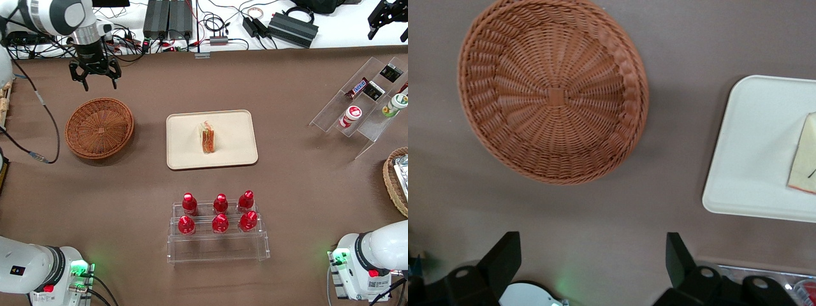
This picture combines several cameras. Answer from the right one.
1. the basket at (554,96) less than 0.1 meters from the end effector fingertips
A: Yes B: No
B
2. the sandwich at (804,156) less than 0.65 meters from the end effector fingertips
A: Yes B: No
A
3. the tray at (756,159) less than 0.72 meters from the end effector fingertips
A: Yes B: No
A
